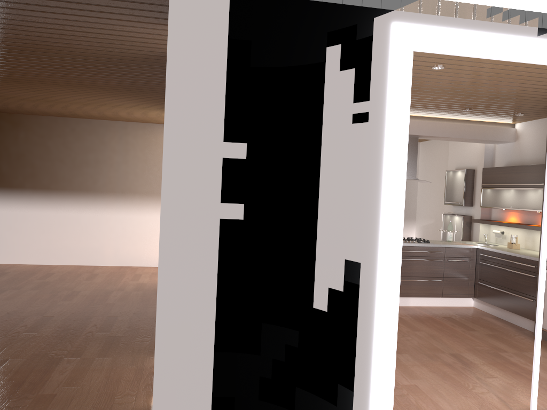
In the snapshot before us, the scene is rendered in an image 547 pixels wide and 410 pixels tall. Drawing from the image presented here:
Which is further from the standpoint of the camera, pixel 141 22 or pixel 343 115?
pixel 141 22

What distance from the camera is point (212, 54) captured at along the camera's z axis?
9.00 ft

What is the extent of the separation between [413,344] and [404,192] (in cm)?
261

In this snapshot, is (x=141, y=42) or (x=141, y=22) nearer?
(x=141, y=22)

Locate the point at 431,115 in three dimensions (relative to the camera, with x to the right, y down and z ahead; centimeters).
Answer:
(218, -124, 654)

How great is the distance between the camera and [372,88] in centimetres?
292

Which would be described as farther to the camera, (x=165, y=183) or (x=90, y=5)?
(x=90, y=5)

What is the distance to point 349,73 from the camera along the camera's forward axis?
2.89 meters

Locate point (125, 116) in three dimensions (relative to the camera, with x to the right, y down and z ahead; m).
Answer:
(-2.55, -1.52, 8.14)

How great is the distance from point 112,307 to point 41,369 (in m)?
2.03

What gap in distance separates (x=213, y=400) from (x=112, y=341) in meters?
2.20

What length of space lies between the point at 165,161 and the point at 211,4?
94 cm

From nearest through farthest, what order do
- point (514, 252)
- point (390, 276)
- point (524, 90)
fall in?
point (390, 276)
point (524, 90)
point (514, 252)

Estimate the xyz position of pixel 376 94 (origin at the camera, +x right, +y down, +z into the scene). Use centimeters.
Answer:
(64, -68, 292)

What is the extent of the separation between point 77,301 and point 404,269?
440 cm

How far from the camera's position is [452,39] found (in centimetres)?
300

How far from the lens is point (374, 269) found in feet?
9.72

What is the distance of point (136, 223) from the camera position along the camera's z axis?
29.2 feet

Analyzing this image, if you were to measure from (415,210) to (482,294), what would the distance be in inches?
134

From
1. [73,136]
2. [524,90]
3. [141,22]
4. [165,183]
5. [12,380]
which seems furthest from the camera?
[73,136]

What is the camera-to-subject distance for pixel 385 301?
118 inches

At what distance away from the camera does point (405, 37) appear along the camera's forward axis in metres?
2.96

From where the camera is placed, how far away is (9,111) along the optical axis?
824cm
